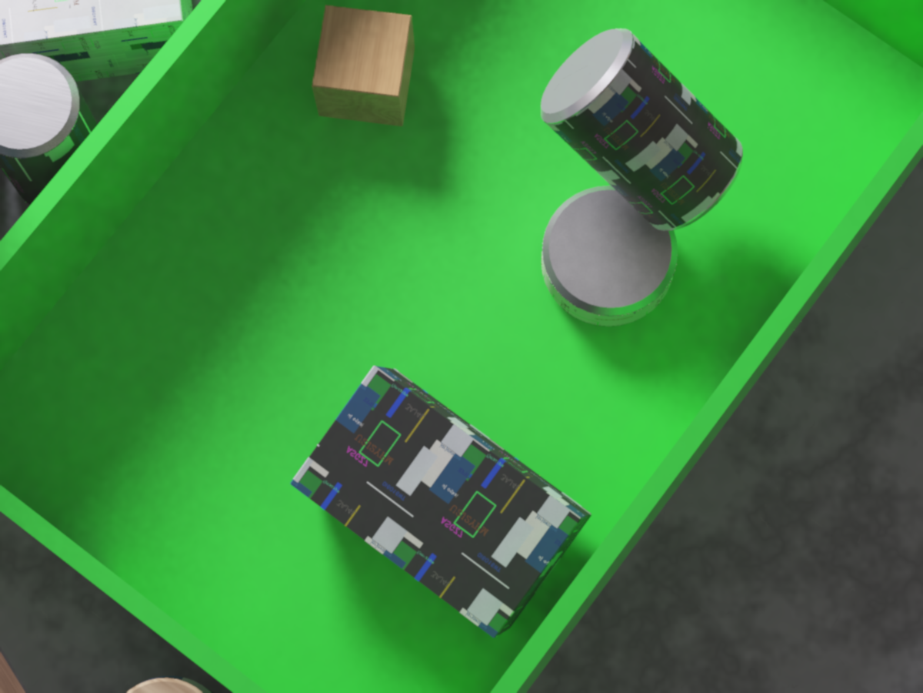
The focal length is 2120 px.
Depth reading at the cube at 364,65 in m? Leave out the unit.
1.34
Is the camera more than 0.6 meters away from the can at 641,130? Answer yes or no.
Yes.
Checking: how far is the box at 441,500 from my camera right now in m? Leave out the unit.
1.26
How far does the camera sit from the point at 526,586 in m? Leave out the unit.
1.25
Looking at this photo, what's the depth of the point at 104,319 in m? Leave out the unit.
1.36
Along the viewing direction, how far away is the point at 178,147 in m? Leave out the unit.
1.38
